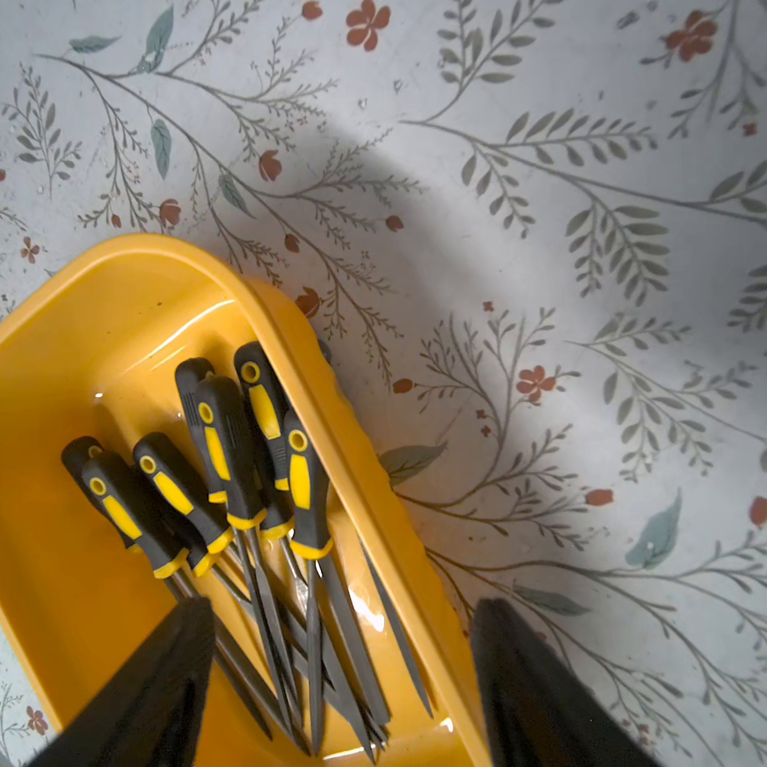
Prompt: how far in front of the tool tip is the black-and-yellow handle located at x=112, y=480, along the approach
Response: 3.5 in

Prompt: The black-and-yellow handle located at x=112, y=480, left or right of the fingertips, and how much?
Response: 4.2 in to the left

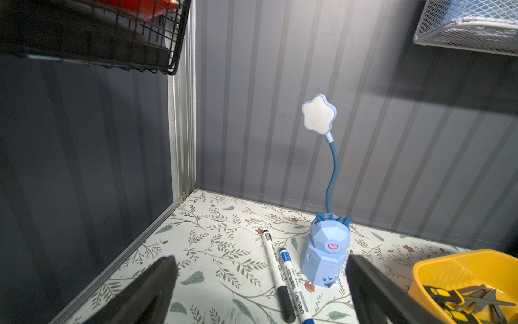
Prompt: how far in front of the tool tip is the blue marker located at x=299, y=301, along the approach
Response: 2.9 in

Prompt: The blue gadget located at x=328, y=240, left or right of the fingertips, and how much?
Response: 3.8 in to the right

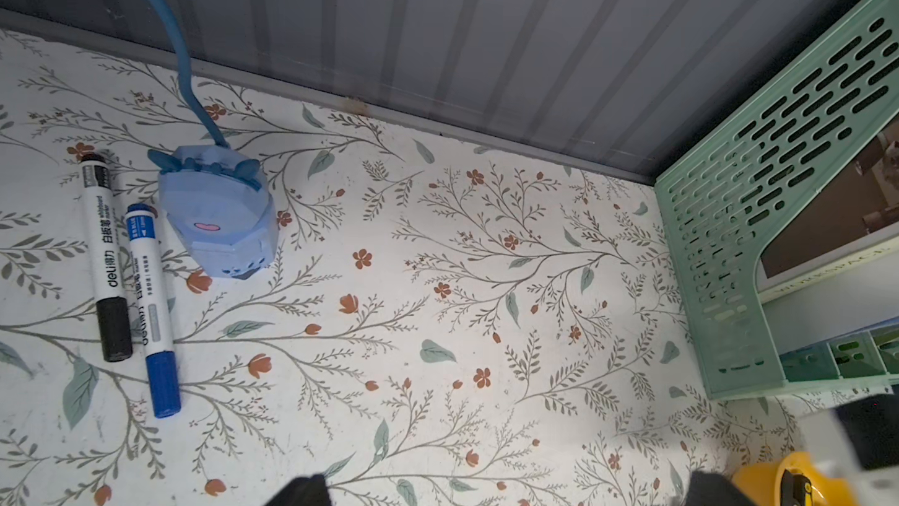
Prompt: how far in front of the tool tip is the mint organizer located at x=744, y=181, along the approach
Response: 13.4 in

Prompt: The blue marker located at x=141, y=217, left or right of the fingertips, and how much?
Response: 9.9 in to the left

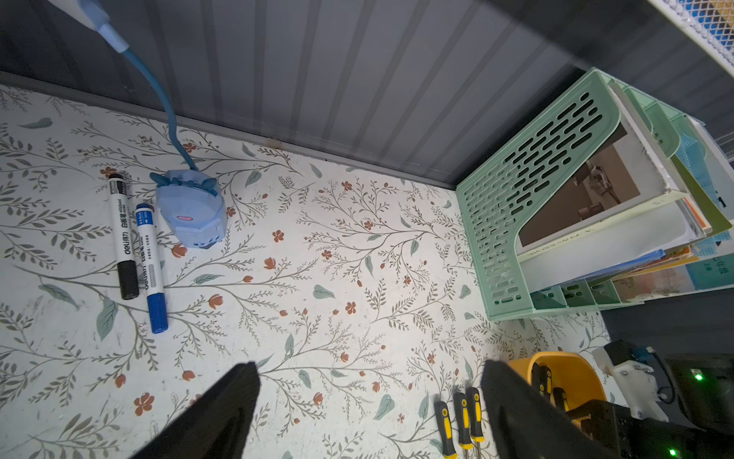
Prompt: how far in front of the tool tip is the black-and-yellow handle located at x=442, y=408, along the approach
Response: 5.7 in

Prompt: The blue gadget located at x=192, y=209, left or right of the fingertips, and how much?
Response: 6.8 in to the left

